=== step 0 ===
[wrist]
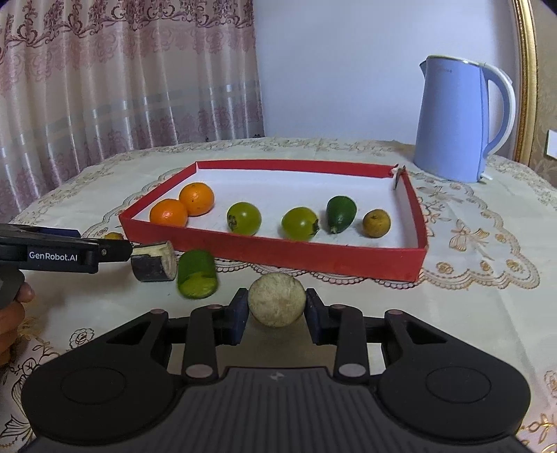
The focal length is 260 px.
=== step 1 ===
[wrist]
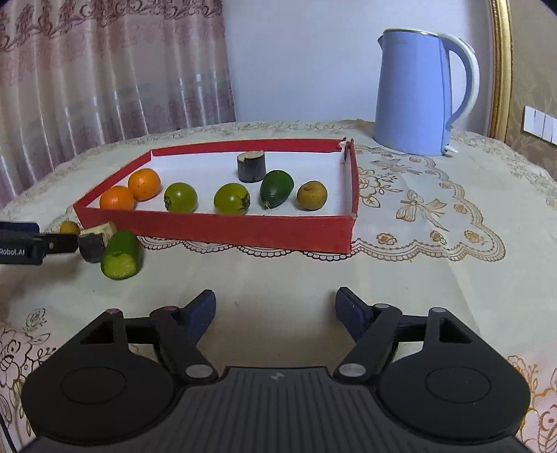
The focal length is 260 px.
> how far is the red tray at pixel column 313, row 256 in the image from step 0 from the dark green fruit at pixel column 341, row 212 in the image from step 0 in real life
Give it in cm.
7.0
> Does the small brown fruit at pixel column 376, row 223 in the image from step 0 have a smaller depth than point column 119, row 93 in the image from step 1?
Yes
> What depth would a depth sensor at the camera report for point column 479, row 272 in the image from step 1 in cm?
16.5
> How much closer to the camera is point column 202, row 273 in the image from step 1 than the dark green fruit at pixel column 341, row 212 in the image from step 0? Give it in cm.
5.9
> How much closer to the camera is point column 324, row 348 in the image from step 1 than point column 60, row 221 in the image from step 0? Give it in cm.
20.4
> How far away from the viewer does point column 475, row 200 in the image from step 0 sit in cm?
31.5
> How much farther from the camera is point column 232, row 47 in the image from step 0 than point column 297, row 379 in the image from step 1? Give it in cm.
99.6
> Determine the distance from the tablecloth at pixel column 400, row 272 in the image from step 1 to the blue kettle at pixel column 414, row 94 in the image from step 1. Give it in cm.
33.8
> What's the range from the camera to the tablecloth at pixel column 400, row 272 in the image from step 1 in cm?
17.7
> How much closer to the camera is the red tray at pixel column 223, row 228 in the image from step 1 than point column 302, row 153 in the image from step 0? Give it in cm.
30.6
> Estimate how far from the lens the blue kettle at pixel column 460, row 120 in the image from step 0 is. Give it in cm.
33.5
